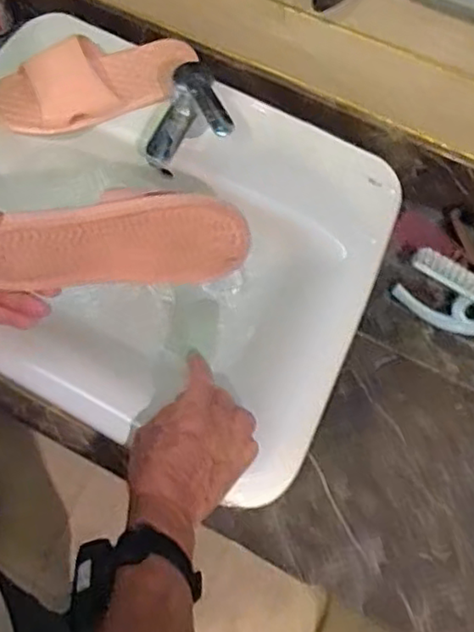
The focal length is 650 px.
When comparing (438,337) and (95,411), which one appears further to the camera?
(438,337)

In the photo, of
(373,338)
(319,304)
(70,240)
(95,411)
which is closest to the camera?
(70,240)

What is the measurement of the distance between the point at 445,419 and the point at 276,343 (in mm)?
233

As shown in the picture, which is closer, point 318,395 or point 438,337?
point 318,395

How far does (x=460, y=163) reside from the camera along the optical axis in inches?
33.22

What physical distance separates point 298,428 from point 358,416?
0.455ft

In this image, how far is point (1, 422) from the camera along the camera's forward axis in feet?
4.904

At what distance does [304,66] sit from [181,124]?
0.204 m

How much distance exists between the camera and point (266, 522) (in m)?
0.763

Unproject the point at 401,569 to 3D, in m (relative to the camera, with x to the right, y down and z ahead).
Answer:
(0.164, 0.252, 0.766)

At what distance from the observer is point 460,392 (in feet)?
2.763

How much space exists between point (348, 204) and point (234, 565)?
791 millimetres

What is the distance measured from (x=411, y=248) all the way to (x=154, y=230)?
1.330ft

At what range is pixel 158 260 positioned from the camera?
2.064 feet

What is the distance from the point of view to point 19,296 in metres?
0.591

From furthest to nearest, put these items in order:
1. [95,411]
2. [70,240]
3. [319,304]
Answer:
1. [319,304]
2. [95,411]
3. [70,240]

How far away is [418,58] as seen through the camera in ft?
2.381

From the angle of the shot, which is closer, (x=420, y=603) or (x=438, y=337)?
(x=420, y=603)

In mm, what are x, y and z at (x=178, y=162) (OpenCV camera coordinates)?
(-71, -186, 762)

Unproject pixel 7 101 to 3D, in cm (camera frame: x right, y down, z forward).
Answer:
(-27.1, -25.1, 70.6)

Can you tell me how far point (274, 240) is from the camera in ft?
2.554

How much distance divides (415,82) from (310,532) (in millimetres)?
519

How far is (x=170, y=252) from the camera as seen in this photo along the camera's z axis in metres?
0.626
